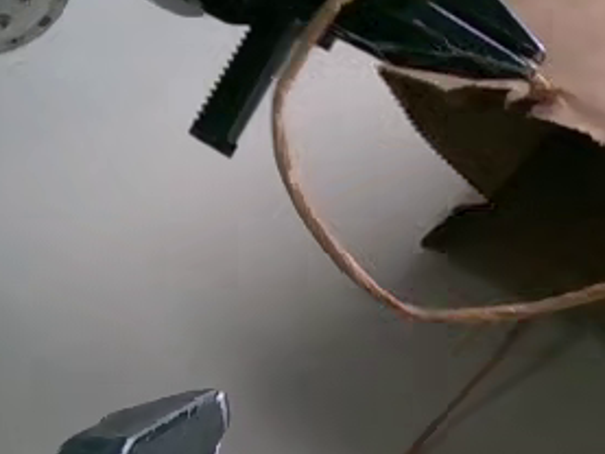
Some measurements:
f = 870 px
How far is the spot at pixel [442, 378] to the spot at pixel [440, 20] in centimetres? Reply in plain English.
roughly 10.8 cm
Distance of the spot at pixel [442, 378] from the lens in centimetres? Reply in plain English.
I'd estimate 26.7 cm.
How far is the spot at pixel [468, 291] located from the spot at pixel [217, 110] in centimetres? Reply in plain English.
Looks like 10.2 cm.
